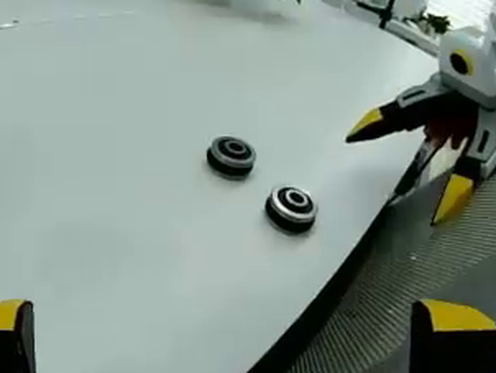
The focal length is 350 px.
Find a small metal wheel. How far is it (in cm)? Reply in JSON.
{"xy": [232, 156], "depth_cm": 30.1}
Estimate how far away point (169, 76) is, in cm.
44.4
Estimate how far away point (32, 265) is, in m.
0.178
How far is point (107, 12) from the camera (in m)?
0.623
